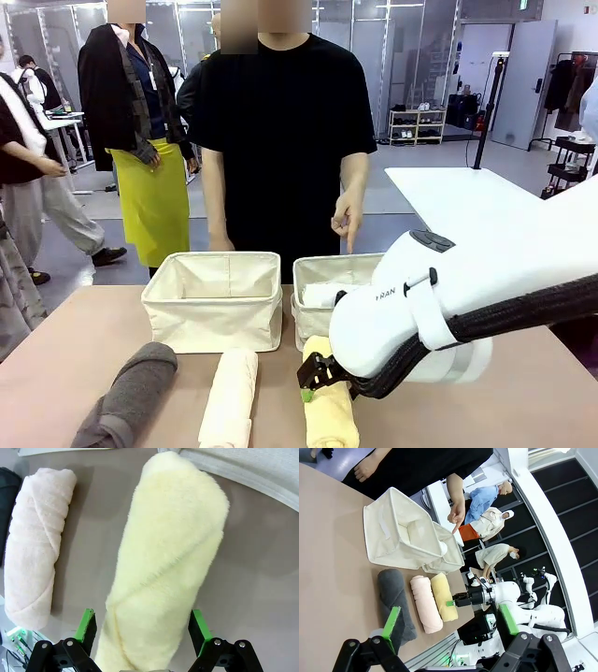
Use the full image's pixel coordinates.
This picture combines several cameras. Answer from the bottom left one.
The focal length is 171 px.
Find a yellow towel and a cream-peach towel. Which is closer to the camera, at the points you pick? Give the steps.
Yellow towel: at (163, 564), depth ≈ 10.0 cm
Cream-peach towel: at (35, 551), depth ≈ 16.4 cm
Depths: 10.0 < 16.4
Answer: yellow towel
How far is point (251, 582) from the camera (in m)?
0.158
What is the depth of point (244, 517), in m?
0.150
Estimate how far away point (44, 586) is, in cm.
18.6
